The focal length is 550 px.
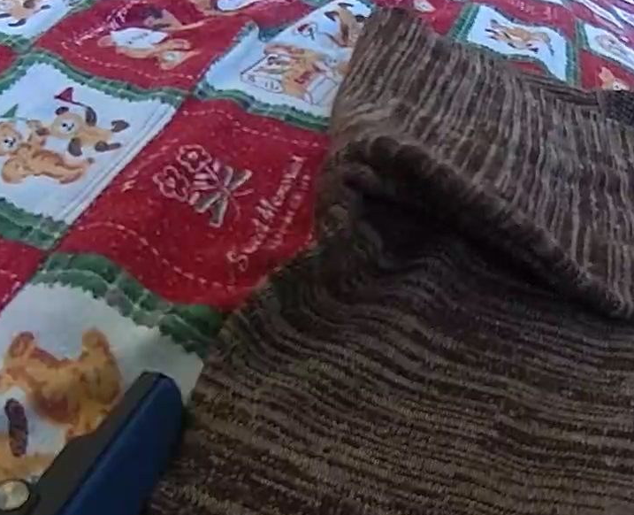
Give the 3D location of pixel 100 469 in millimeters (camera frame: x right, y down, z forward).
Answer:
(-35, 33, 76)

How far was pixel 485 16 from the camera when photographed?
0.328 metres

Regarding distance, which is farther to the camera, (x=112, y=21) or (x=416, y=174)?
(x=112, y=21)

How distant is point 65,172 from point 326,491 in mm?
117

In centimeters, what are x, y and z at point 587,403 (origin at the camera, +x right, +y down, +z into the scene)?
(6.5, 3.7, 11.8)

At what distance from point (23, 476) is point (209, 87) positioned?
15.6 centimetres

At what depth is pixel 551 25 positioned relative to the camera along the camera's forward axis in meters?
0.349

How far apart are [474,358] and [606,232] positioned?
0.086 m

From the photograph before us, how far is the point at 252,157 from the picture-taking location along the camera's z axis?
0.173 meters

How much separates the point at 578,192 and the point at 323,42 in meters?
0.139

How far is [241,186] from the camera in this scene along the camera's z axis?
16.1cm

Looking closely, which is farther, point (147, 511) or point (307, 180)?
point (307, 180)

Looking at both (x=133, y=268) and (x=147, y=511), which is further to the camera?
(x=133, y=268)

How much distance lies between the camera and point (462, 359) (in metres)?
0.122

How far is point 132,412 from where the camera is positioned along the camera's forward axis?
0.089 metres

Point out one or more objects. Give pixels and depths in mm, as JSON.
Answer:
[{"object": "brown knitted sweater", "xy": [467, 507], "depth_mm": 96}]

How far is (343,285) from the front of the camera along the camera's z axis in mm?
127

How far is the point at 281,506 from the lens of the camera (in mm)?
91
